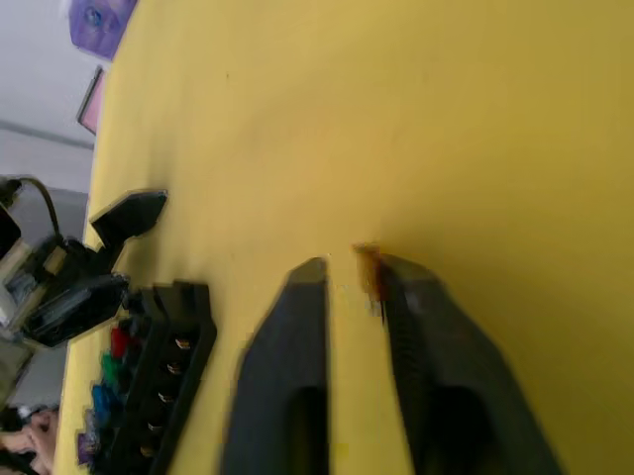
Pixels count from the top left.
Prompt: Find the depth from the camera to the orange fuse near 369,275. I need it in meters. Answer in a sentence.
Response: Along the camera's viewing axis, the orange fuse near 369,275 is 0.099 m out.

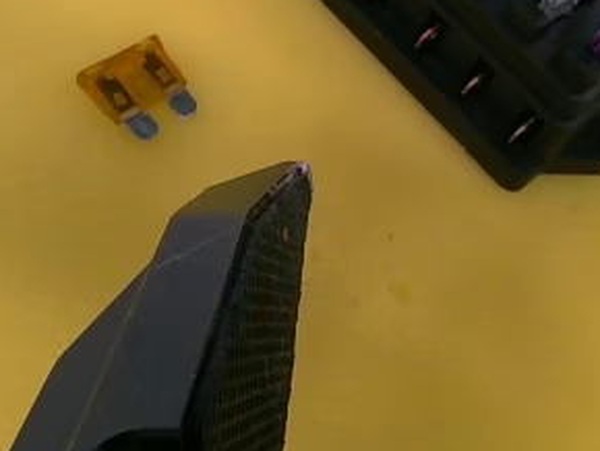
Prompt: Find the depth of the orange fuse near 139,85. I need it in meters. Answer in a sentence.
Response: Along the camera's viewing axis, the orange fuse near 139,85 is 0.159 m out.

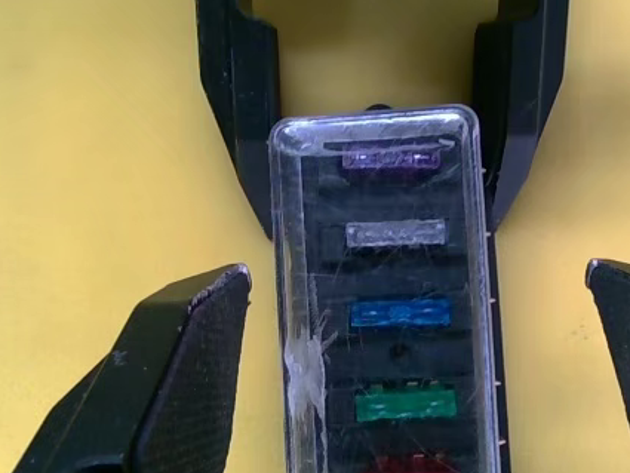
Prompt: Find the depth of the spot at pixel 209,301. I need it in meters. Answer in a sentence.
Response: Along the camera's viewing axis, the spot at pixel 209,301 is 0.084 m out.

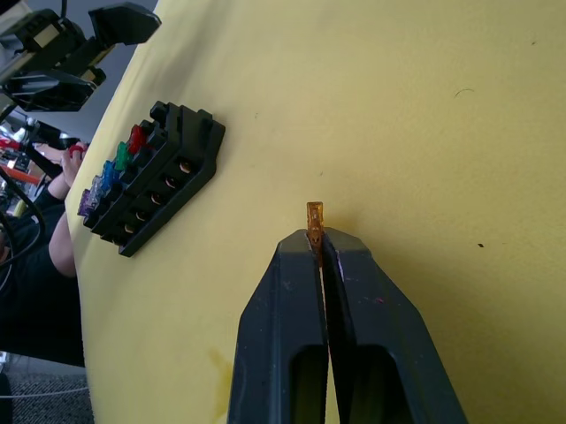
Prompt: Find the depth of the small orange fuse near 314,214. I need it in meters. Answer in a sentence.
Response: Along the camera's viewing axis, the small orange fuse near 314,214 is 0.101 m out.

